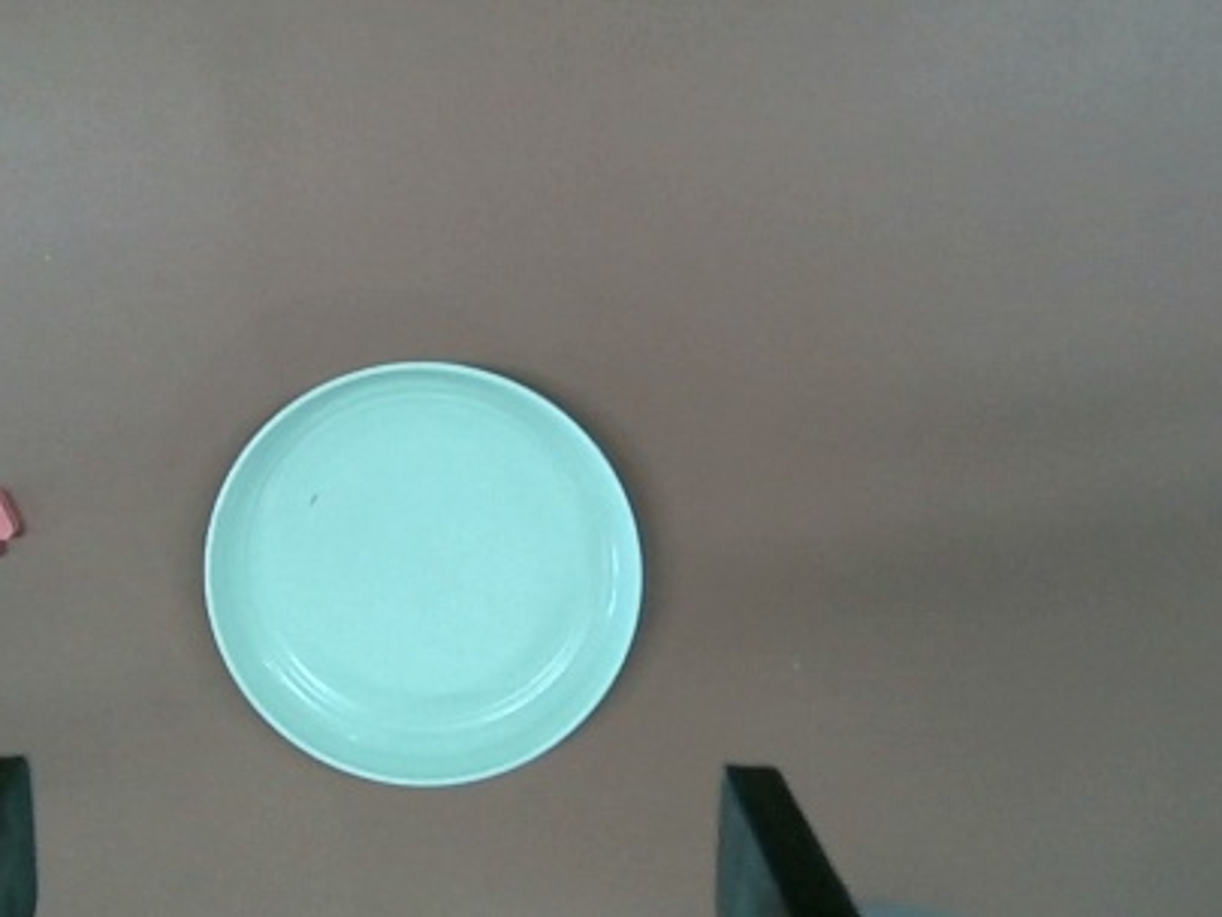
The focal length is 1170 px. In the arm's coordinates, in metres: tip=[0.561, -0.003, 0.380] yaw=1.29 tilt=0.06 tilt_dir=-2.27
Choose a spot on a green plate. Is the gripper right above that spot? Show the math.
Green plate: at (423, 574)
Where the gripper would land: (474, 420)
Error right in the picture ~ -0.025 m
Error up in the picture ~ -0.074 m
Picture right, in the arm's axes = (cos(yaw), sin(yaw)) = (cos(1.29), sin(1.29)) = (0.277, 0.961)
Picture up, in the arm's axes = (-sin(yaw), cos(yaw)) = (-0.961, 0.277)
Move = error right * picture right + error up * picture up = -0.025 * (0.277, 0.961) + (-0.074) * (-0.961, 0.277) = (0.064, -0.045) m
Goal = tip + move = (0.561, -0.003) + (0.064, -0.045) = (0.625, -0.048) m
Length of the move = sqrt(0.064**2 + (-0.045)**2) = 0.078 m
Lined up (within 0.02 m)? 0.078 >= 0.02, so no
